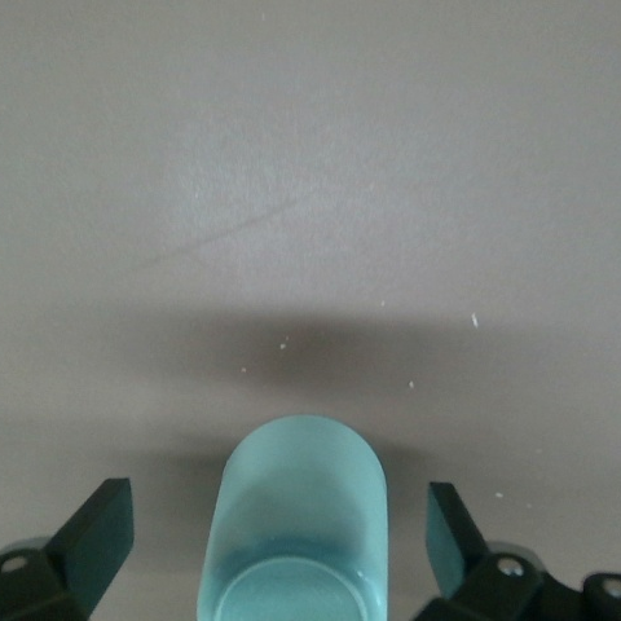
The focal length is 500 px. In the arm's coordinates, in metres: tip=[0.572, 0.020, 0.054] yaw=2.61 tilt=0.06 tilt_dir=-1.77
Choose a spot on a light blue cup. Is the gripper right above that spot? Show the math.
Light blue cup: pixel (298, 542)
Going straight down, the gripper lands at: (284, 494)
Error right in the image ≈ 0.006 m
Error up in the image ≈ -0.004 m
Image right, in the arm's axes = (cos(yaw), sin(yaw)) = (cos(2.61), sin(2.61)) = (-0.862, 0.507)
Image up, in the arm's axes = (-sin(yaw), cos(yaw)) = (-0.507, -0.862)
Move = error right × image right + error up × image up = 0.006 × (-0.862, 0.507) + (-0.004) × (-0.507, -0.862) = (-0.003, 0.006) m
Target = tip + move = (0.572, 0.020) + (-0.003, 0.006) = (0.569, 0.026) m
Distance to move = √((-0.003)² + 0.006²) = 0.007 m
Lined up (within 0.02 m)? 0.007 < 0.02, so yes
